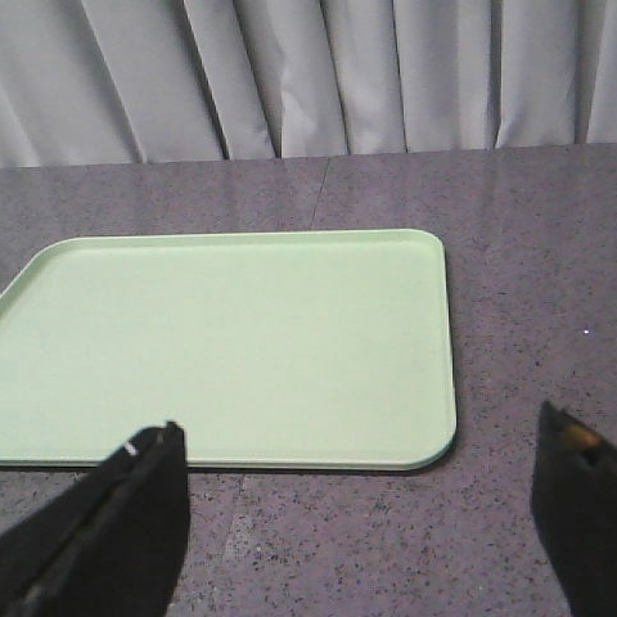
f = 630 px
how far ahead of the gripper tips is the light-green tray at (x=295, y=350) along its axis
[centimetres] 32.3 cm along the approach axis.
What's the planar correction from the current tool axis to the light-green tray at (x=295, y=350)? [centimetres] Move 4.2 cm left and 13.1 cm down.
